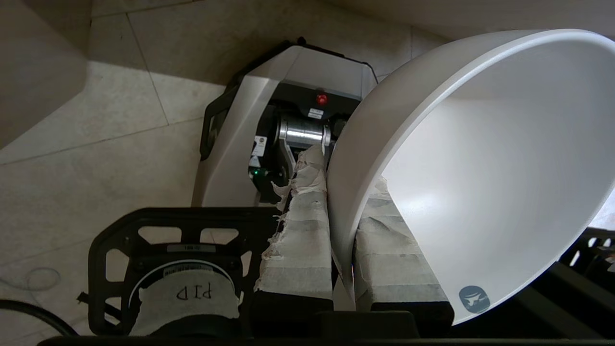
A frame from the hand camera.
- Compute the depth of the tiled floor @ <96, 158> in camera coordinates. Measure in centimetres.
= 100.1
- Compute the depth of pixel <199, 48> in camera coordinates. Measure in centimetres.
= 93.8
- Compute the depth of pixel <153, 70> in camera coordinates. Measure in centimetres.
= 92.9
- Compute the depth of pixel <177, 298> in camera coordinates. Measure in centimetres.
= 21.3
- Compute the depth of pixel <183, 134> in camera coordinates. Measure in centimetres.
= 104.5
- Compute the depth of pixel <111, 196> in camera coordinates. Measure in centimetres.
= 107.6
